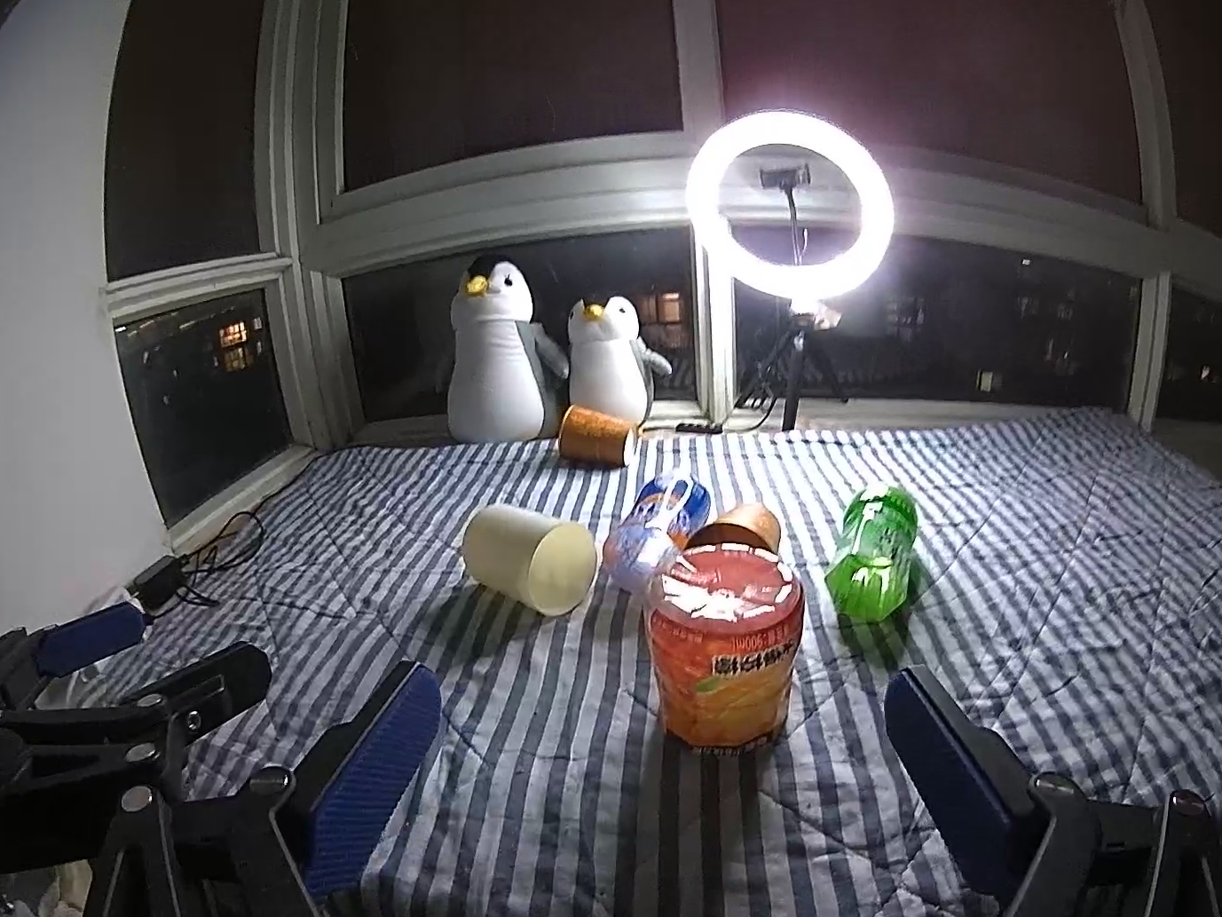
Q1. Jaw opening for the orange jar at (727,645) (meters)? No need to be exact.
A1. 0.07 meters.

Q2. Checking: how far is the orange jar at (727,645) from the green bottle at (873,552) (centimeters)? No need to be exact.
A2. 18 centimeters.

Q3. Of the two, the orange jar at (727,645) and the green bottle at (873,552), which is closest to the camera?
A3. The orange jar.

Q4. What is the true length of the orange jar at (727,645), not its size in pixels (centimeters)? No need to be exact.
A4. 12 centimeters.

